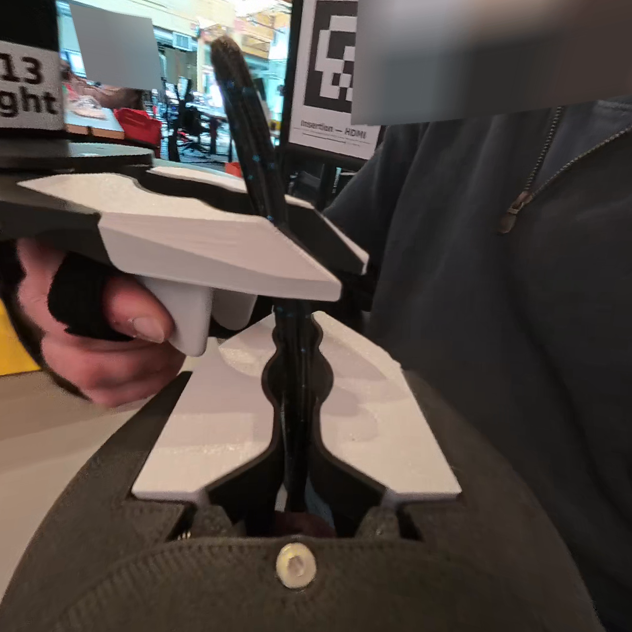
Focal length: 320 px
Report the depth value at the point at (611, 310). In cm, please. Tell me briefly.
Close to 21.0 centimetres.
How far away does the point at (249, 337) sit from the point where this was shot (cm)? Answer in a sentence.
The depth is 10.7 centimetres.
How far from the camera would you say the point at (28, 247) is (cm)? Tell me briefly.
Close to 11.9 centimetres.
